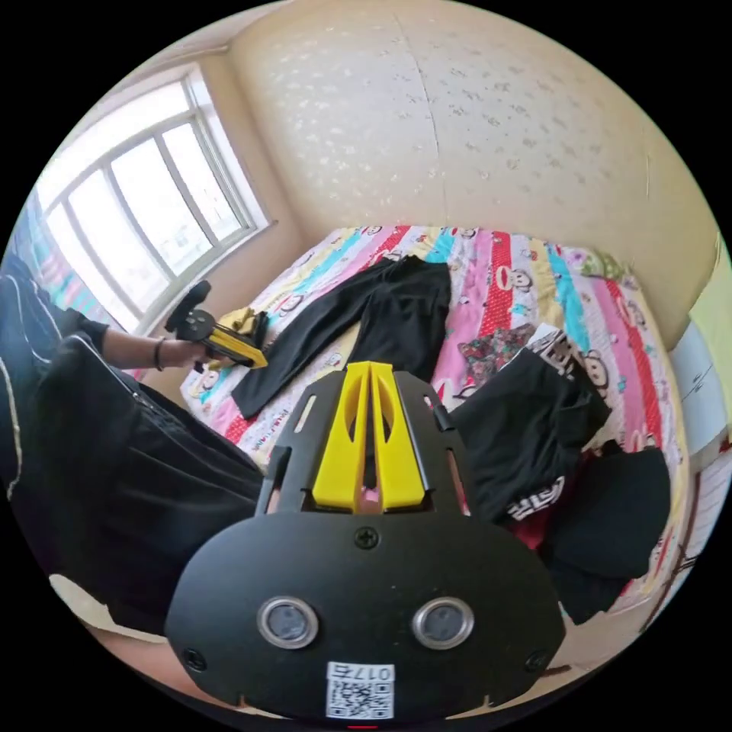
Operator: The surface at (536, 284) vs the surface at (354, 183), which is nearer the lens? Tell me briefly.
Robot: Closer: the surface at (536, 284)
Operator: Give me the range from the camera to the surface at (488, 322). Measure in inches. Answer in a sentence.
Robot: It's 23.1 inches away.
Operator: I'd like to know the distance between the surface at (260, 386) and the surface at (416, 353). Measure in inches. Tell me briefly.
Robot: Around 20.8 inches.
